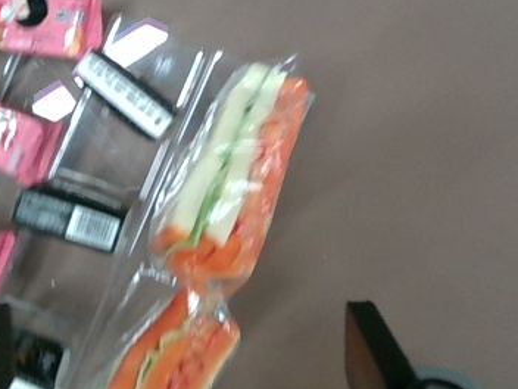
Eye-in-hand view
If you want to line up with the flatter sandwich at pixel (162,385), is it a left or a right move? left
How far is the flatter sandwich at pixel (162,385) beyond where the jaws currently end, along the gripper axis in m? 0.122
